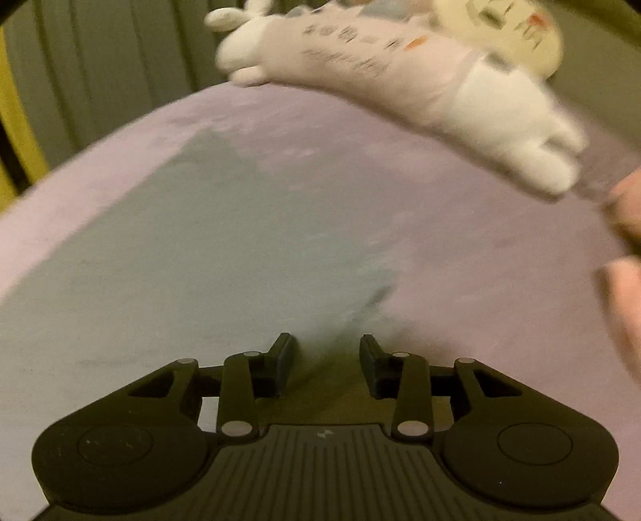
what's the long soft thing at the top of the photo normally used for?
it's a plush toy for cuddling or playing with.
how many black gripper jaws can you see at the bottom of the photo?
two
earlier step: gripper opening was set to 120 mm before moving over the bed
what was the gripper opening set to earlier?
it was set to 120 mm.
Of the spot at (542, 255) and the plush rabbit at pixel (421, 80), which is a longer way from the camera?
the plush rabbit at pixel (421, 80)
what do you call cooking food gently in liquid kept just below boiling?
simmering
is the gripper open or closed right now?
open
